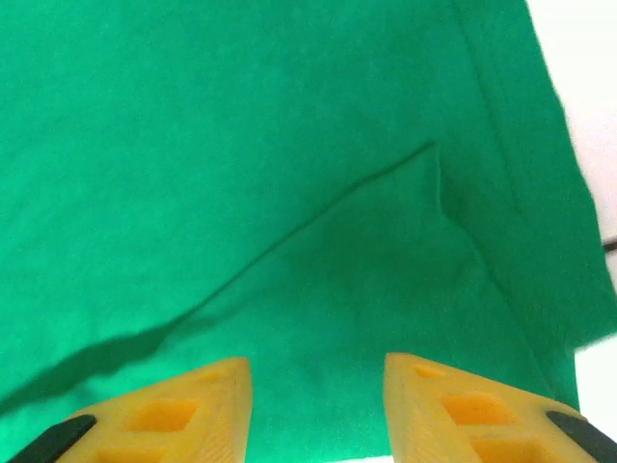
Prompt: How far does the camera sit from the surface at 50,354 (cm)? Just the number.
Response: 16.7

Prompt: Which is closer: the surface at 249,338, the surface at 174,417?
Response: surface at 174,417

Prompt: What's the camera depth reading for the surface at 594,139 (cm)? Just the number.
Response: 11.5

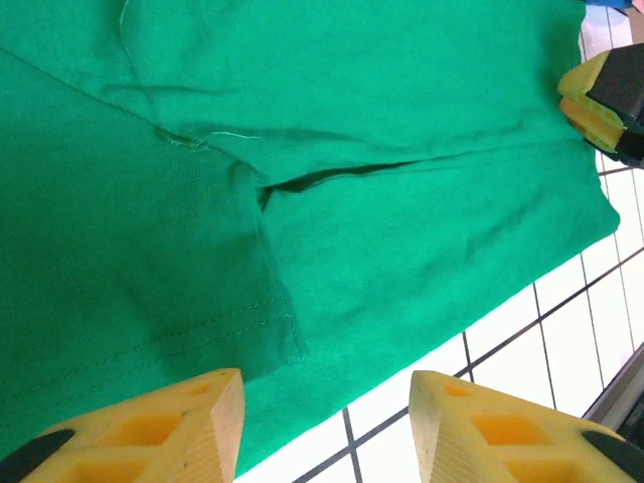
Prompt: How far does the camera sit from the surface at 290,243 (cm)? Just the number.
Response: 16.6

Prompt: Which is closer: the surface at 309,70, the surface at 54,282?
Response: surface at 54,282

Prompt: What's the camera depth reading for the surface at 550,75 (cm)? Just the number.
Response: 34.0

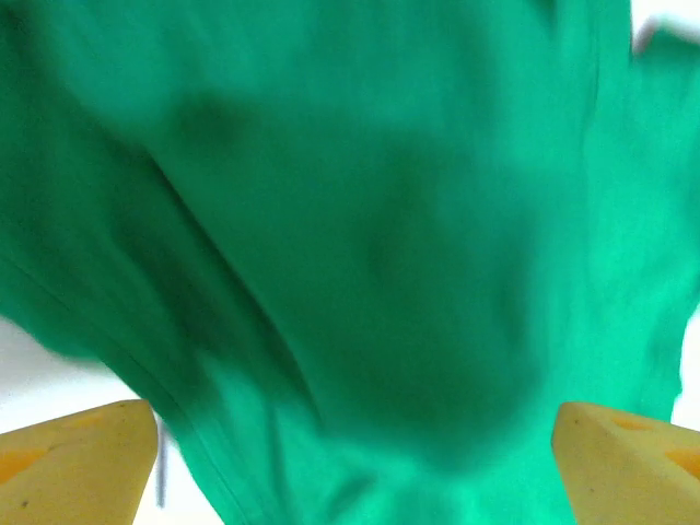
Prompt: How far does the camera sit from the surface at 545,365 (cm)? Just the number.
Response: 17.0

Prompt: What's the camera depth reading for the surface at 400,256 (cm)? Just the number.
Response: 14.8

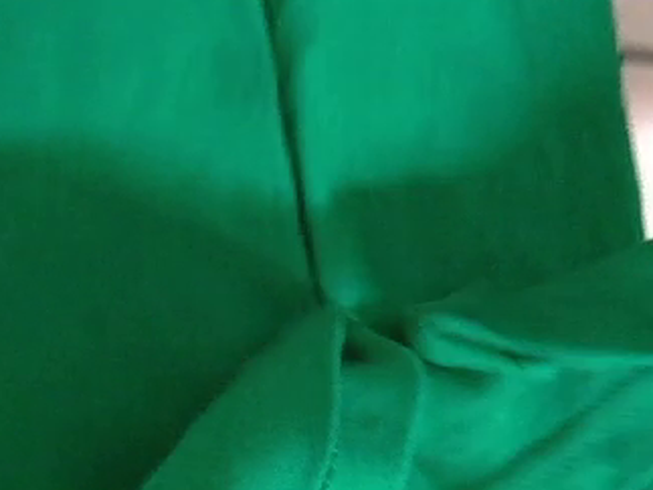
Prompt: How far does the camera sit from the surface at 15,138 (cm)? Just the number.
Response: 14.7

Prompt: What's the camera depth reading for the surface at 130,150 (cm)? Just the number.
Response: 16.1

